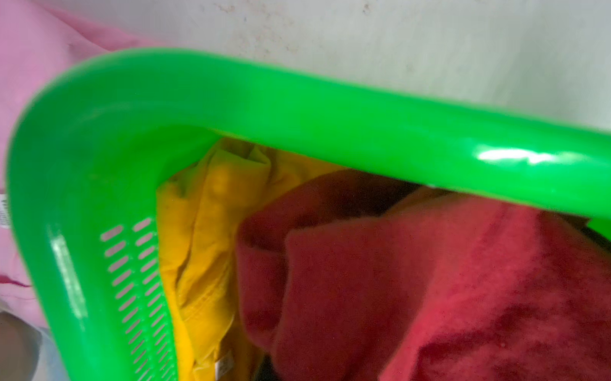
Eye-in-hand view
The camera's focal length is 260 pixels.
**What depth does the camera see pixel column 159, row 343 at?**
14 cm

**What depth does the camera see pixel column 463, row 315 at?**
11 cm

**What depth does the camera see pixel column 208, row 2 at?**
13 cm

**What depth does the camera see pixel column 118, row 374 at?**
13 cm

